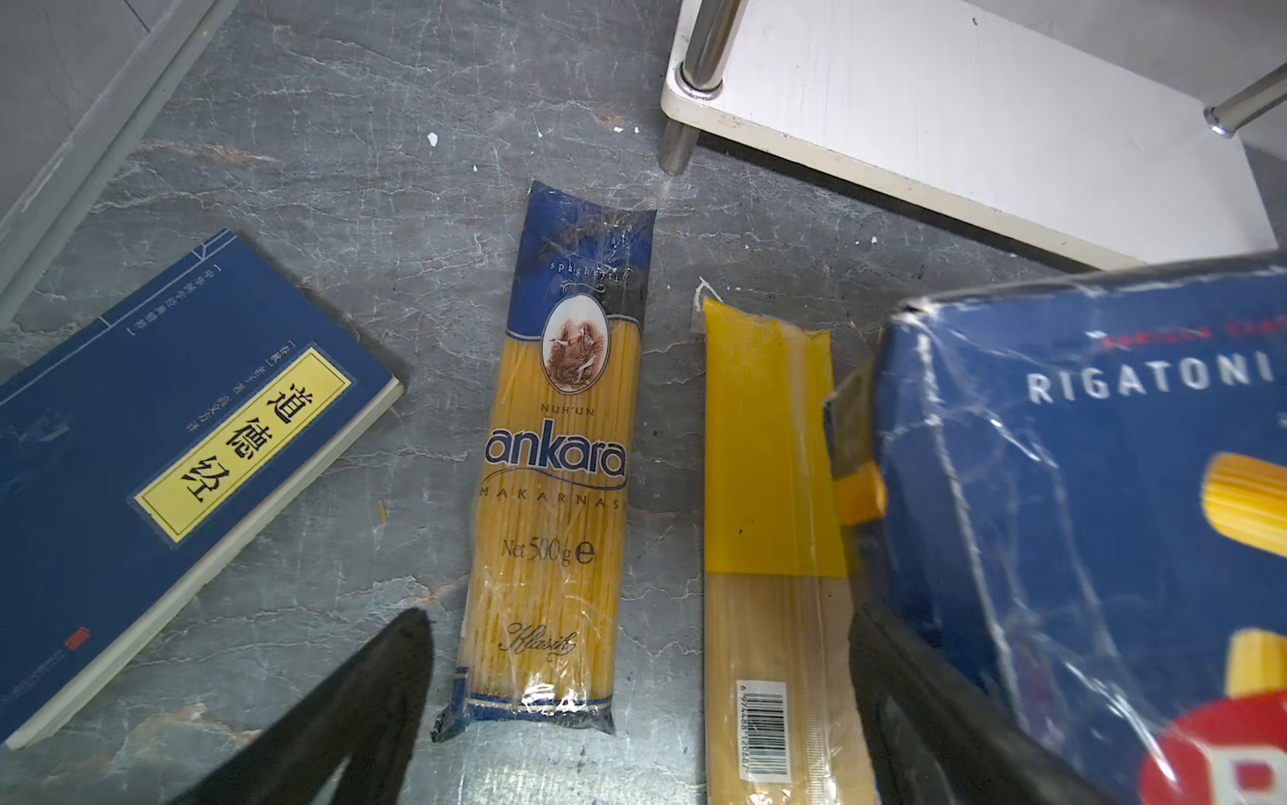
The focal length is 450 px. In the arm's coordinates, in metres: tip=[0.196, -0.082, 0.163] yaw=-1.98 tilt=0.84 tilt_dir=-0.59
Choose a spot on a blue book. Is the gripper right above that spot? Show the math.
Blue book: pixel (198, 404)
Spot straight below the gripper: (584, 598)
Offset right in the image: about -0.188 m
Offset up in the image: about 0.083 m
Image right, in the arm's axes = (cos(yaw), sin(yaw)) = (cos(-1.98), sin(-1.98)) = (-0.398, -0.917)
Image up, in the arm's axes = (-sin(yaw), cos(yaw)) = (0.917, -0.398)
Move = offset right * image right + offset up * image up = -0.188 * (-0.398, -0.917) + 0.083 * (0.917, -0.398) = (0.151, 0.139) m
Goal = tip + move = (0.196, -0.082) + (0.151, 0.139) = (0.347, 0.057) m
Distance to move = sqrt(0.151^2 + 0.139^2) = 0.205 m
Lined up (within 0.02 m)? 0.205 >= 0.02, so no
